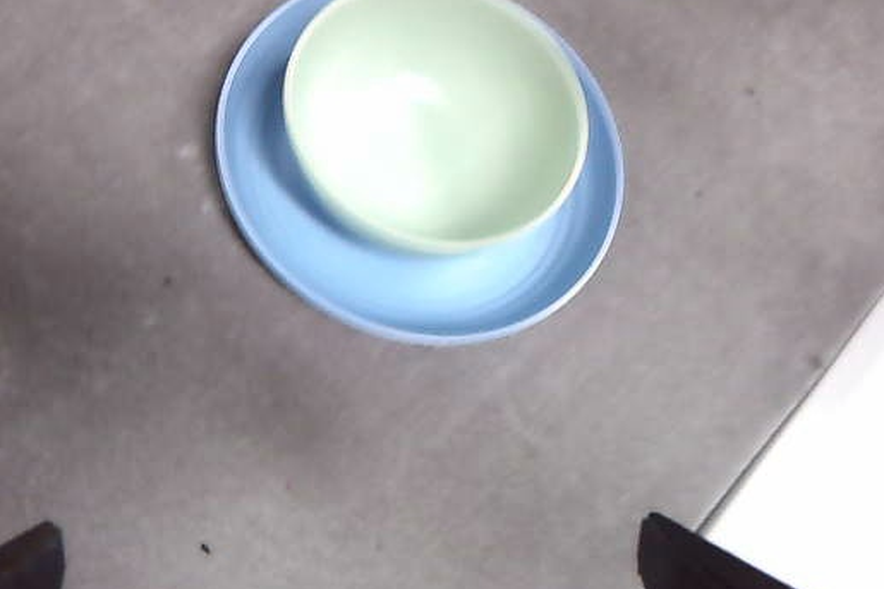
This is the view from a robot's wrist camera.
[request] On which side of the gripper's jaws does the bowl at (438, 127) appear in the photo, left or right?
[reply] right
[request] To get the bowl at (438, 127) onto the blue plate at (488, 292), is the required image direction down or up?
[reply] down
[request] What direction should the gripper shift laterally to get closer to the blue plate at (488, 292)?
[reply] right
